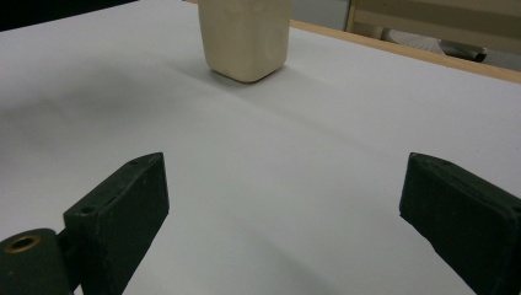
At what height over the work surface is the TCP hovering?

I'd estimate 2.8 in.

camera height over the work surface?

The camera is at 5.9 in.

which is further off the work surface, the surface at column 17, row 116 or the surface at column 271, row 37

The surface at column 271, row 37 is higher.

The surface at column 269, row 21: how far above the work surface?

It's 2.6 in up.

